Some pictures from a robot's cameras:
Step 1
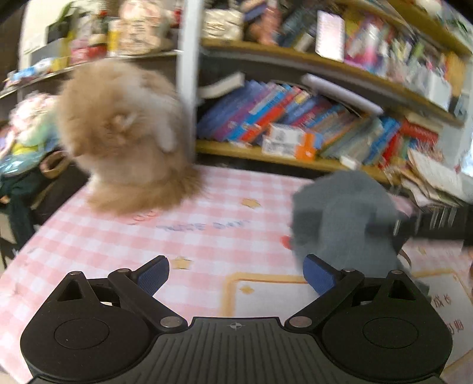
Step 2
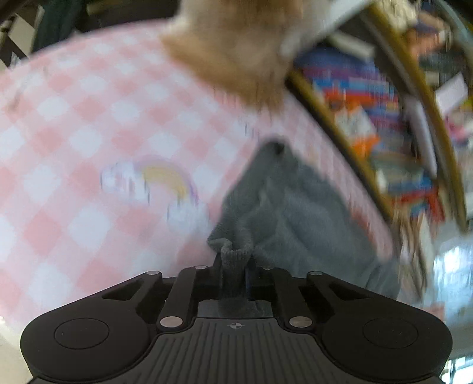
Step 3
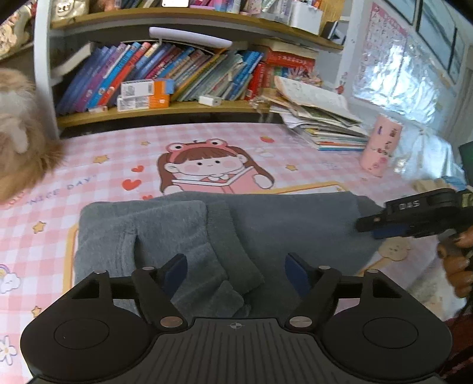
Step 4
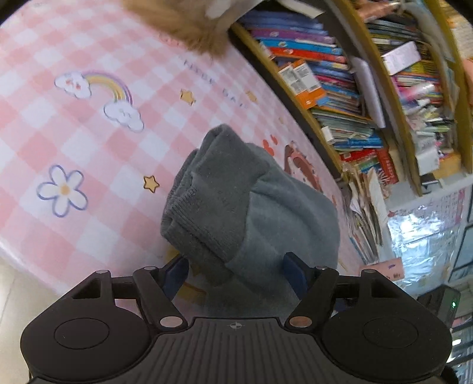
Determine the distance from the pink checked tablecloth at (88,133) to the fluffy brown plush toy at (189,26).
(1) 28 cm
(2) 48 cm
(1)
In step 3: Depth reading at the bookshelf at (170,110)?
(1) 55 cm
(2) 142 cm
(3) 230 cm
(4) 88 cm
(1)
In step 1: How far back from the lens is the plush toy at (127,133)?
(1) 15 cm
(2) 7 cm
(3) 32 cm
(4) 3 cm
(3)
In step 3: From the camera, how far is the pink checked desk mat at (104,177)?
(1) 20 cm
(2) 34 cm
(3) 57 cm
(2)
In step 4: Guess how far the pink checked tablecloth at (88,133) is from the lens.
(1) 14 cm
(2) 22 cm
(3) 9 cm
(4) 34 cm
(1)
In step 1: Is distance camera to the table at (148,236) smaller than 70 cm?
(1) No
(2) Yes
(2)
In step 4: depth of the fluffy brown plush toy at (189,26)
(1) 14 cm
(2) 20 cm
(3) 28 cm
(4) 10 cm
(3)
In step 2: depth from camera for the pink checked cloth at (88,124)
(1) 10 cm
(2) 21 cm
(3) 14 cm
(3)
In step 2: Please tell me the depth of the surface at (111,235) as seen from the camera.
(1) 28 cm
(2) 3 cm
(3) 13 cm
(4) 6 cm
(3)
